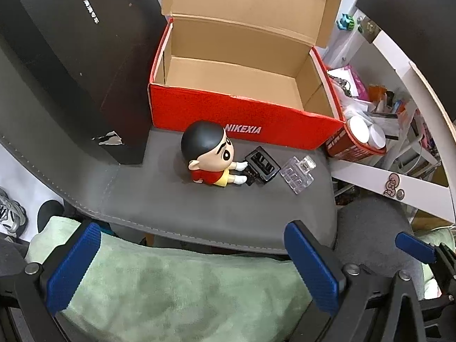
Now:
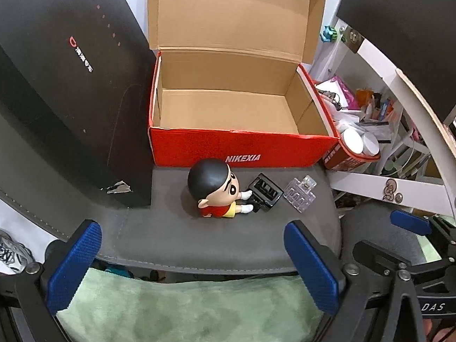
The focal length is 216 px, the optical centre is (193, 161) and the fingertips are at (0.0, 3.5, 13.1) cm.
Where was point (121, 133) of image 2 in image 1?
[121, 86]
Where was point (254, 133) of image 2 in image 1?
[257, 102]
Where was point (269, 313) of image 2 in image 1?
[259, 297]
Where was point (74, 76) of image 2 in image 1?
[80, 25]
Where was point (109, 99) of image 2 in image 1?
[112, 51]
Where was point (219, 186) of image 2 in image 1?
[212, 148]
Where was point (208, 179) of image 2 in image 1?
[202, 140]
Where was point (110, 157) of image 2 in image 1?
[105, 102]
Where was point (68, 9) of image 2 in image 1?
out of view
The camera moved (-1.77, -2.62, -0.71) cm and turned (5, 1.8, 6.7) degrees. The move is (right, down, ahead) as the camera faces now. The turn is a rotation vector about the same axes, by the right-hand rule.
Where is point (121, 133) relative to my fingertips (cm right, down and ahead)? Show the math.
Same point in image 1: (121, 86)
Lens distortion: too large to triangulate
Depth ~ 25.9 cm
Right of the camera ~ -9.1 cm
Down from the camera ~ -3.6 cm
Offset = (right, down, depth) - fingertips = (-9.1, -3.6, 25.9) - (0.0, 3.5, 13.1) = (-9.1, -7.1, 12.8) cm
Between the fingers? no
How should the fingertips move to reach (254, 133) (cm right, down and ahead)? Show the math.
Same point in image 1: (257, 102)
Lens distortion: too large to triangulate
Depth ~ 29.2 cm
Right of the camera ~ 8.6 cm
Down from the camera ~ -3.9 cm
Offset = (right, down, depth) - fingertips = (8.6, -3.9, 29.2) - (0.0, 3.5, 13.1) = (8.6, -7.4, 16.1) cm
Between the fingers? no
